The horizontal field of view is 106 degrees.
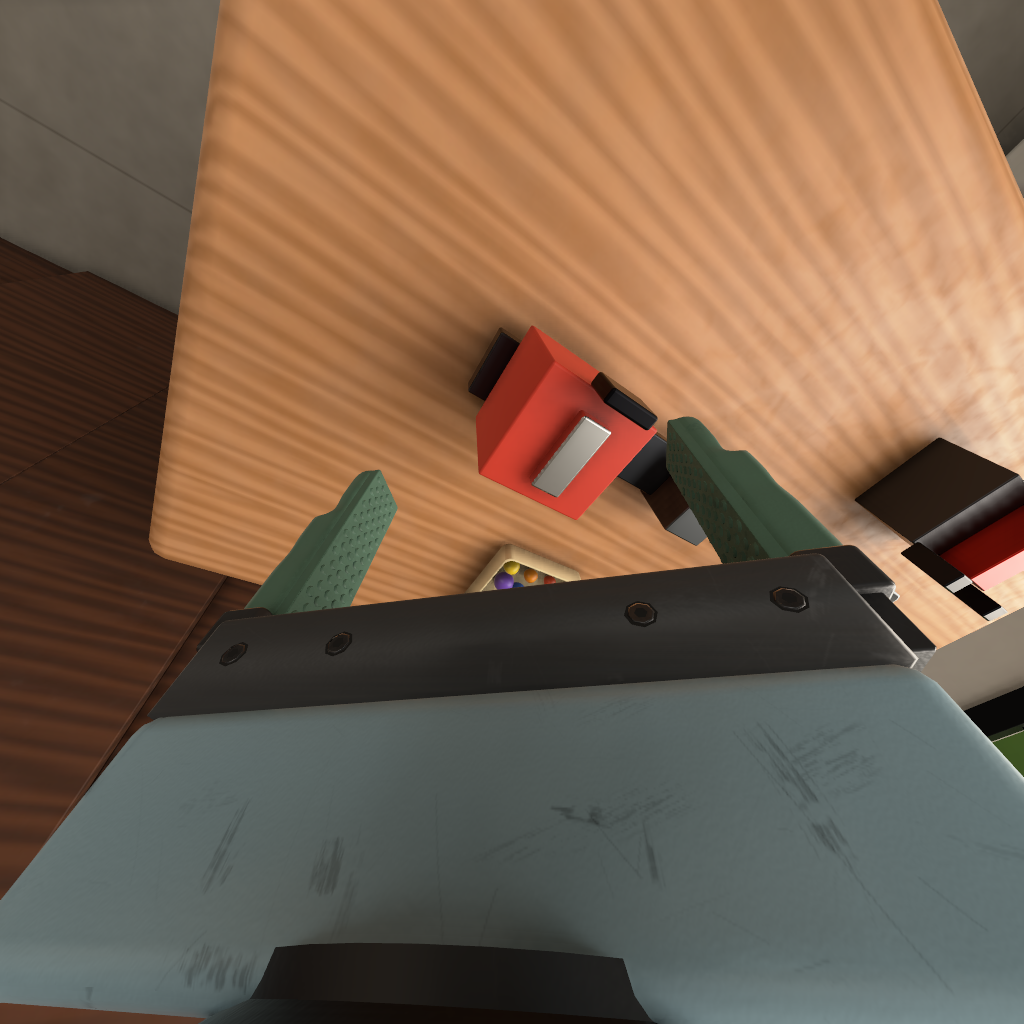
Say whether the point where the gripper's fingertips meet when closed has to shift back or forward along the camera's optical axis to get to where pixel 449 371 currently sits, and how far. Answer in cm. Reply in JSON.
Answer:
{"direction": "forward", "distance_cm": 18.2}

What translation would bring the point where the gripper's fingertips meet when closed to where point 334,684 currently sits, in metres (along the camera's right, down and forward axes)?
(-0.031, 0.044, -0.093)

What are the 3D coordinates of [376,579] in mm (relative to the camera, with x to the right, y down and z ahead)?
(-171, 85, 481)

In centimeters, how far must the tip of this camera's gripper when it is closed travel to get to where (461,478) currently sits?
25.7

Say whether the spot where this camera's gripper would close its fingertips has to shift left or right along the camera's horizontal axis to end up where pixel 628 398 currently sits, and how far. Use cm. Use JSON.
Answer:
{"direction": "right", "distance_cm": 6.1}

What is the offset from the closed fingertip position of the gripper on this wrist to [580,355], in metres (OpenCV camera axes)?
(0.057, -0.120, 0.184)

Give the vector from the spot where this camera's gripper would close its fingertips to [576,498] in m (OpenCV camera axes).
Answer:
(0.045, 0.007, 0.136)

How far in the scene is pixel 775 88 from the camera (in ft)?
0.80

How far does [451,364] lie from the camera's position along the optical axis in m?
0.33

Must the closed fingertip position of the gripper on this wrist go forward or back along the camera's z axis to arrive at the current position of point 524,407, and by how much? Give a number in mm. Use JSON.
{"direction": "forward", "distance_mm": 88}

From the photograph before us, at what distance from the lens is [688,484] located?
0.400 feet

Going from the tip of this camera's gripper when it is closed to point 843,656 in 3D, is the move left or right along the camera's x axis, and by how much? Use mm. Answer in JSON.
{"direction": "right", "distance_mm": 38}

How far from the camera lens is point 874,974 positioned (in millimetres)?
28

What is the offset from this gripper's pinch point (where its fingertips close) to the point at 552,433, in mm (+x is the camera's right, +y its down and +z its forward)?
(23, -34, 101)

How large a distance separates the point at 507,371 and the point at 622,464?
118 mm

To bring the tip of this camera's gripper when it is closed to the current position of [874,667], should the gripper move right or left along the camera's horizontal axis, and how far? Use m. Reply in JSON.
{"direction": "right", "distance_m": 0.040}

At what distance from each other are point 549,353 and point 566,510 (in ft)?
0.37

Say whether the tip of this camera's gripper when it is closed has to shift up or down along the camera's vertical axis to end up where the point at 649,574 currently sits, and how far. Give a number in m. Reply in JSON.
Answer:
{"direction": "down", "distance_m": 0.028}

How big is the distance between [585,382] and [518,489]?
0.283ft

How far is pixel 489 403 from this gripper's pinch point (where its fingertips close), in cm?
17.9
